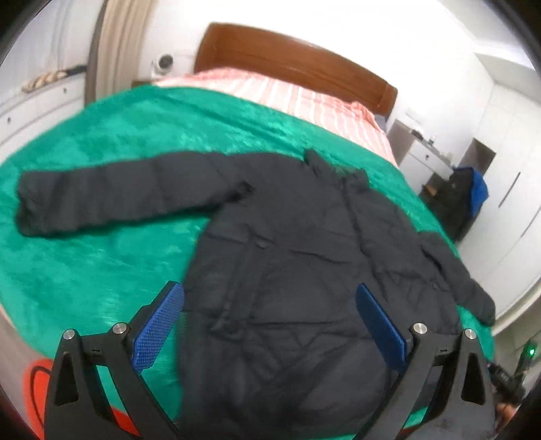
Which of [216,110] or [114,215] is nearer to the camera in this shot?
[114,215]

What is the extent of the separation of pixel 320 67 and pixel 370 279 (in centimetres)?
188.3

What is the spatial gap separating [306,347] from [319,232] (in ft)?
0.541

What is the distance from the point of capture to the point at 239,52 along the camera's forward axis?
1.343 metres

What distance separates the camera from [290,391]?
0.443 feet

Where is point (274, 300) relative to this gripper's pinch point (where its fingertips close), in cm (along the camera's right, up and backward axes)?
(0.4, -3.9, -6.3)

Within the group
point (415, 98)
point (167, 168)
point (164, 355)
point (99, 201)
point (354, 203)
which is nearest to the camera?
point (164, 355)

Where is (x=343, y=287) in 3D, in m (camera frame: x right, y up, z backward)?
(0.081, -0.070, -0.215)

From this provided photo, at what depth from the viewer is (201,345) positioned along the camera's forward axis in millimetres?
158

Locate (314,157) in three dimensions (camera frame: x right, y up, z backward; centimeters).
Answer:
(12.2, 18.4, -53.7)

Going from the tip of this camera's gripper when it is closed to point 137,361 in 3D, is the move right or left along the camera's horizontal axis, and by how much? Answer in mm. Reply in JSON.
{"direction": "left", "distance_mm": 48}

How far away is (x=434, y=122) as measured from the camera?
1596mm

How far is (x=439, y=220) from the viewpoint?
4.742 feet

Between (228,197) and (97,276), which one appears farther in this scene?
(228,197)

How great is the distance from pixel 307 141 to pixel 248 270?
25.16 inches

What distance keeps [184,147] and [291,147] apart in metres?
0.331

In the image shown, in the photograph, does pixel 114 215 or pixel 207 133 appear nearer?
pixel 114 215

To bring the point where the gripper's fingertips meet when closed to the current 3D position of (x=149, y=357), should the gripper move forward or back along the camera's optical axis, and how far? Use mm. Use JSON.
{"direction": "back", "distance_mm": 70}

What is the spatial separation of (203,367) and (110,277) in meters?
0.140

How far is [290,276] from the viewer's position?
0.217 metres

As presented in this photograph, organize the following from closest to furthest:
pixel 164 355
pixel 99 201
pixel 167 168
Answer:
pixel 164 355 < pixel 99 201 < pixel 167 168

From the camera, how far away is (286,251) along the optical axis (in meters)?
0.245

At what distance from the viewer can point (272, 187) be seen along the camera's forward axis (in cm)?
32.0

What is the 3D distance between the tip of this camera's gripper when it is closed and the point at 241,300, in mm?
70

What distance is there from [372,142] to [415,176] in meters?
0.690

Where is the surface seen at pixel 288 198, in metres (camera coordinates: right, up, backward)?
(0.028, 0.040, -0.316)

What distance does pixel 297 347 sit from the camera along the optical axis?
0.165 meters
